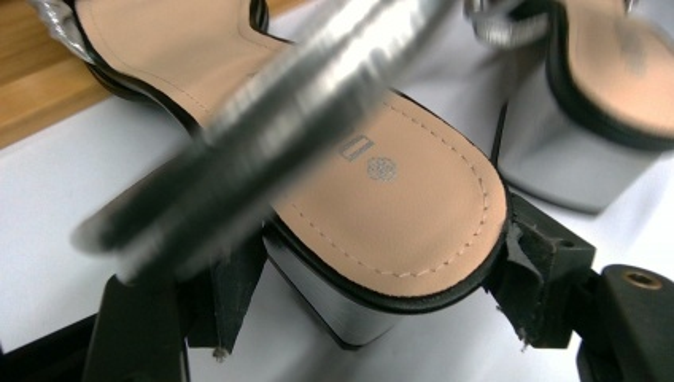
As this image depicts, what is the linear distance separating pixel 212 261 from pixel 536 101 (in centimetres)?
14.0

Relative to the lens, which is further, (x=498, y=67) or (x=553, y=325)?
(x=498, y=67)

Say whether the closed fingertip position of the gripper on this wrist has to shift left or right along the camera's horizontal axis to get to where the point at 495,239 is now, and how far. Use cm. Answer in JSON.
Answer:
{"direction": "right", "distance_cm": 2.3}

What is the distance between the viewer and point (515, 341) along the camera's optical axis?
0.416ft

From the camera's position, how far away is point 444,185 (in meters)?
0.077

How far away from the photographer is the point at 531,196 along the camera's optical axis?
15.7 cm

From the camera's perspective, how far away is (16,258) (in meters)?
0.122

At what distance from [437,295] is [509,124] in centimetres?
12.4

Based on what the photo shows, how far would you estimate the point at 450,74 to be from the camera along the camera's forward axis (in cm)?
19.1

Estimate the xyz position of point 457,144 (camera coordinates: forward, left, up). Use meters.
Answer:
(0.083, -0.029, 0.011)

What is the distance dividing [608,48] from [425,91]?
0.077 metres

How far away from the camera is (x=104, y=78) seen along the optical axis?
148 mm

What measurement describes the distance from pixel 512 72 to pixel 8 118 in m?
0.243

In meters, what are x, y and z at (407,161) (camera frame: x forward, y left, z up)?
(0.080, -0.016, 0.007)

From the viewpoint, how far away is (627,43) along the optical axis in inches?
5.29

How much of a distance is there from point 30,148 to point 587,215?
24.4cm

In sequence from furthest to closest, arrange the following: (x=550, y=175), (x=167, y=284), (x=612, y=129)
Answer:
1. (x=550, y=175)
2. (x=612, y=129)
3. (x=167, y=284)

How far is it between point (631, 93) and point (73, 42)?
0.208 meters

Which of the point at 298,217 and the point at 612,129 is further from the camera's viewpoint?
the point at 612,129

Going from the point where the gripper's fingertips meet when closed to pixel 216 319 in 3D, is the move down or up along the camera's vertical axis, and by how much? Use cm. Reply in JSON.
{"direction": "down", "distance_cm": 1.8}

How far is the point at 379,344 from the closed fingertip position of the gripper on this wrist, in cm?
4.8

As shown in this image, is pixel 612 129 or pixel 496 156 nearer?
pixel 612 129

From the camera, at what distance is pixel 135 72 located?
0.345 ft

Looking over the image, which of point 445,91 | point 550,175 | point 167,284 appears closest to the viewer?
point 167,284

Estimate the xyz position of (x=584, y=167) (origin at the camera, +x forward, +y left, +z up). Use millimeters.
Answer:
(133, -96, 9)

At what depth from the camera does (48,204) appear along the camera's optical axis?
13.2 centimetres

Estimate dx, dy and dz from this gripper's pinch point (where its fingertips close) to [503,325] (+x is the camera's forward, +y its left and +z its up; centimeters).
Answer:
(1.6, -5.3, -4.3)
